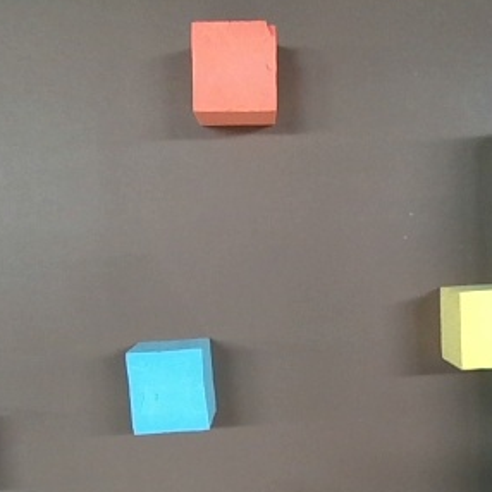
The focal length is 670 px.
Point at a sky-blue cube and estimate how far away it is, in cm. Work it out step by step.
Position in the image: (169, 374)
Endpoints: (167, 342), (175, 431)
Span in the image = sqrt((175 - 167)^2 + (431 - 342)^2) = 89 px
Real span: about 6.8 cm
Depth = focal length * real span / span in the image = 670 * 6.8 / 89 = 51.2 cm
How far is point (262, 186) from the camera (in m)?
0.536
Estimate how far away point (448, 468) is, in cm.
57.3
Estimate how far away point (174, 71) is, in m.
0.522
